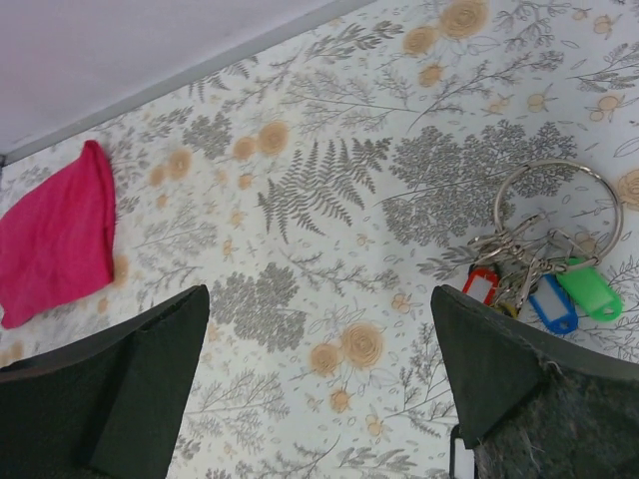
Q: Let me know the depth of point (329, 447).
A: 35.0 cm
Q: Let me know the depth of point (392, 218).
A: 35.0 cm
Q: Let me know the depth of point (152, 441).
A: 10.0 cm
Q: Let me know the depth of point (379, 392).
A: 33.5 cm
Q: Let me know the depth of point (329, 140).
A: 39.3 cm
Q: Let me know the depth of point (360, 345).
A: 34.9 cm
